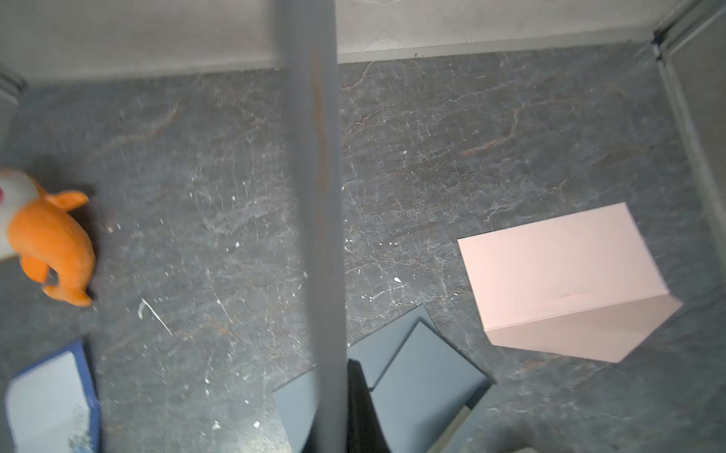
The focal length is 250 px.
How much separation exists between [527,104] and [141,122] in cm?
62.7

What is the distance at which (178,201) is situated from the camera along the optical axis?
0.395m

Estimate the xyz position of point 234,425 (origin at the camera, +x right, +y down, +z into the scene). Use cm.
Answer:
(-14.4, 23.1, 31.6)

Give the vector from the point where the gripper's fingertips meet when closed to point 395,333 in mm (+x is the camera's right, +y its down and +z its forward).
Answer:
(57, 75, 226)

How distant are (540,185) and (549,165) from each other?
31mm

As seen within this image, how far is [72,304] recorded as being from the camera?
373mm

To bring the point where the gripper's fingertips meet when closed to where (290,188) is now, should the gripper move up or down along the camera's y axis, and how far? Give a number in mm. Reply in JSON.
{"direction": "up", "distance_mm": 105}

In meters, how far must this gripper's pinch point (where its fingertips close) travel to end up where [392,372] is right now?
0.250

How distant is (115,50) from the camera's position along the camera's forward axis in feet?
1.470

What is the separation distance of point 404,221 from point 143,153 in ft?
1.433

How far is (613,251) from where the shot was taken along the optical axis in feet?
1.055

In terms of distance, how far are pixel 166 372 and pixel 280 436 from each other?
0.567 ft

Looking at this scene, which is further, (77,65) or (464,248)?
(77,65)

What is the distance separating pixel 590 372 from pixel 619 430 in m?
0.057

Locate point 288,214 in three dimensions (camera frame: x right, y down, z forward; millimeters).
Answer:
(-90, -17, 373)

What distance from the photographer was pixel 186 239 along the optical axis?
0.379 meters

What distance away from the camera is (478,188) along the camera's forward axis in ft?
1.167

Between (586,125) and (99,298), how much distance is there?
744 millimetres

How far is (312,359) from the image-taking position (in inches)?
12.82

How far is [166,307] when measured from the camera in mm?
358

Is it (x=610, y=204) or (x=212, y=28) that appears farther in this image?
(x=212, y=28)

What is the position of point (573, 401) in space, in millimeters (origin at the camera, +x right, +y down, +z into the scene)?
(257, 187, 291)

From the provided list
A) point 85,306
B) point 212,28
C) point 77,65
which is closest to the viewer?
point 85,306

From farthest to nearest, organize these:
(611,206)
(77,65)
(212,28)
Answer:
(77,65), (212,28), (611,206)

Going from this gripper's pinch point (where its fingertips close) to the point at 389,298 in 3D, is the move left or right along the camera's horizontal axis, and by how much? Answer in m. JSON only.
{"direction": "right", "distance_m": 0.051}

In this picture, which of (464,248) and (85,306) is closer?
(464,248)

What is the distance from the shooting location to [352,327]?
329 mm
